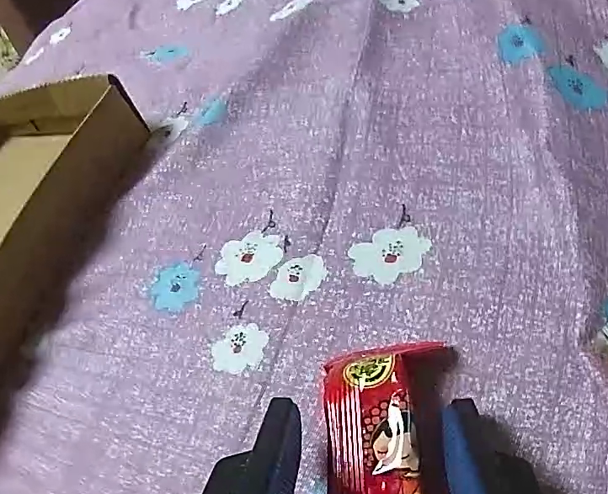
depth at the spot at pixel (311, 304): 161 millimeters.
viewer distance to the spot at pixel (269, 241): 182 millimeters.
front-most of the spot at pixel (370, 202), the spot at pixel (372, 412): The spot at pixel (372, 412).
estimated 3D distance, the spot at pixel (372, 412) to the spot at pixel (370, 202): 79 millimeters.
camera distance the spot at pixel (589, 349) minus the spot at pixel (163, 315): -68 millimeters.
